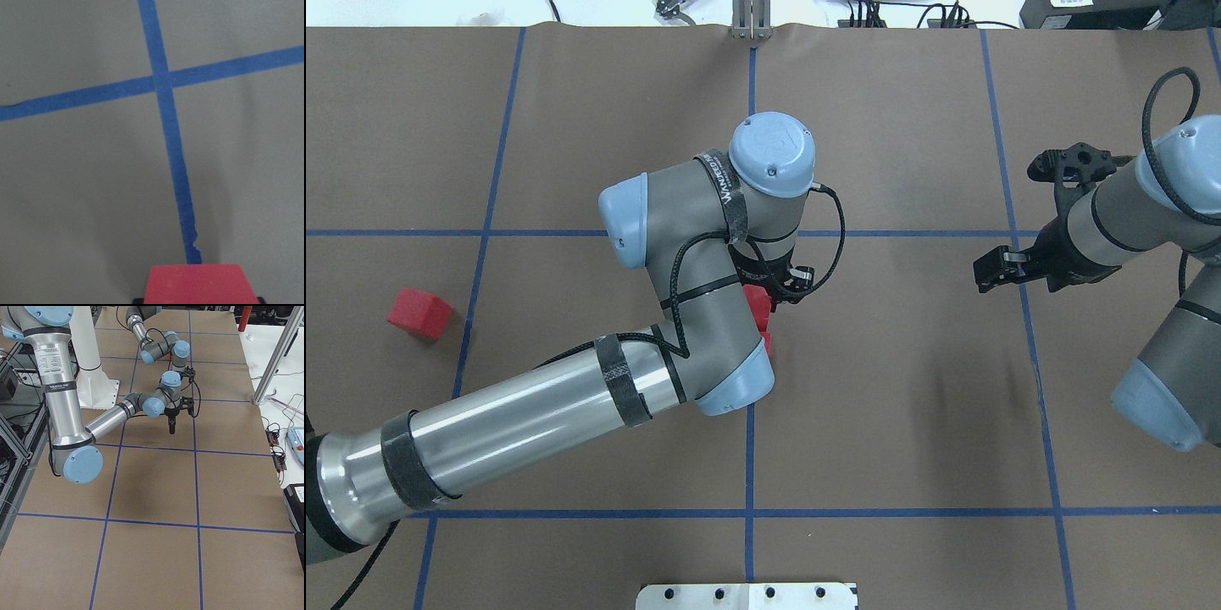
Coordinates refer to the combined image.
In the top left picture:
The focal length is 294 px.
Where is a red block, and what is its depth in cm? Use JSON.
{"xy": [197, 285], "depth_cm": 14.4}
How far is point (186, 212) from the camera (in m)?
0.187
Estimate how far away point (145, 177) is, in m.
0.186
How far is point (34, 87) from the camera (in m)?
0.184
